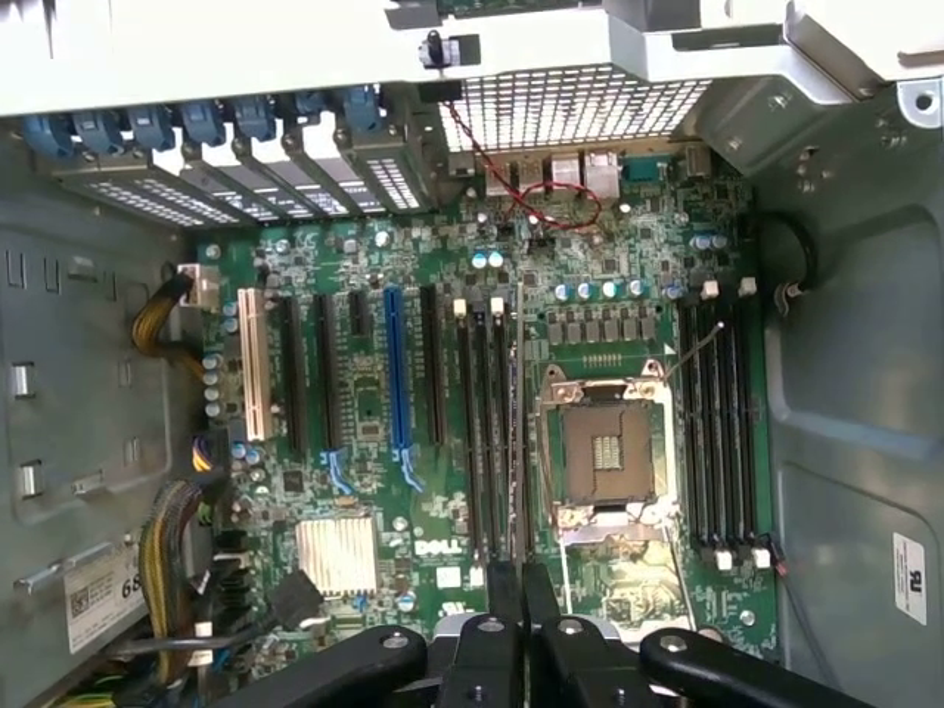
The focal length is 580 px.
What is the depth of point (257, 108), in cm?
21.3
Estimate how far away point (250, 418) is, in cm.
32.6
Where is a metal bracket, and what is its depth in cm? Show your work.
Pixel: (912, 102)
Opposite edges: (920, 80), (920, 127)
Apparent span = 127 − 80 = 47 px
True span ≈ 1.5 cm
Distance from the camera = focal length × true span / apparent span = 580 × 1.5 / 47 = 18.5 cm
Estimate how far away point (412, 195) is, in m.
0.298
